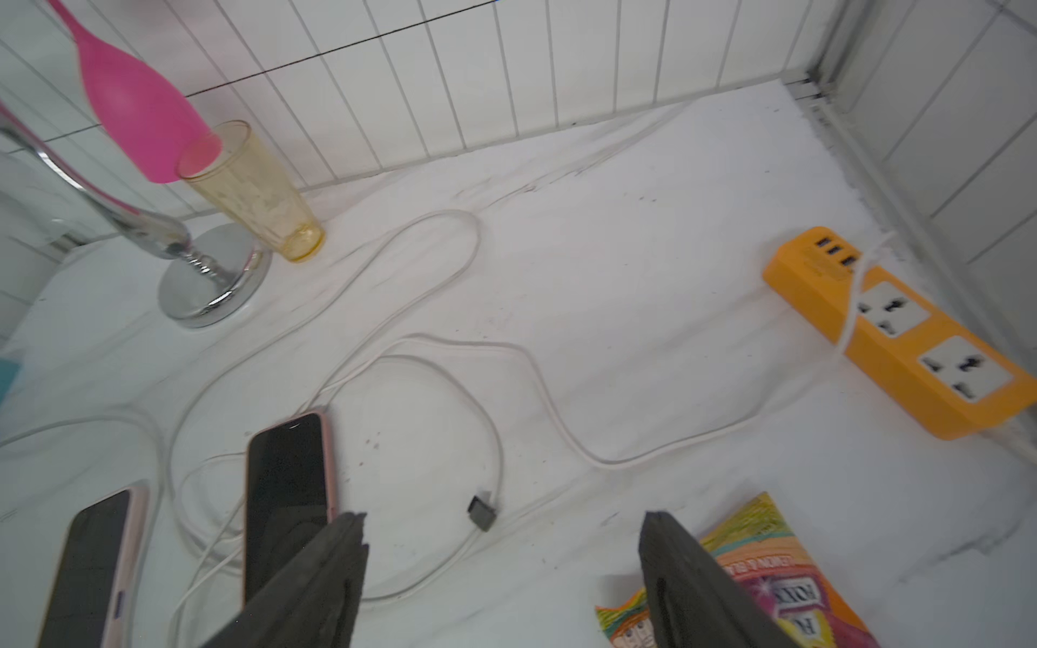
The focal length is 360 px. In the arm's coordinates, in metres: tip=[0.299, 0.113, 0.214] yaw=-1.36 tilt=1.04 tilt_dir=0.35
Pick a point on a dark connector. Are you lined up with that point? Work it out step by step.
Dark connector: pixel (482, 513)
Going straight down, the gripper lands at: (570, 554)
Error right in the image ~ -0.061 m
Error up in the image ~ 0.024 m
Image right, in the arm's axes = (cos(yaw), sin(yaw)) = (cos(-1.36), sin(-1.36)) = (0.209, -0.978)
Image up, in the arm's axes = (-sin(yaw), cos(yaw)) = (0.978, 0.209)
Move = error right * image right + error up * image up = -0.061 * (0.209, -0.978) + 0.024 * (0.978, 0.209) = (0.011, 0.065) m
Goal = tip + move = (0.299, 0.113) + (0.011, 0.065) = (0.310, 0.178) m
Length of the move = sqrt(0.011**2 + 0.065**2) = 0.066 m
Lined up (within 0.02 m)? 0.066 >= 0.02, so no
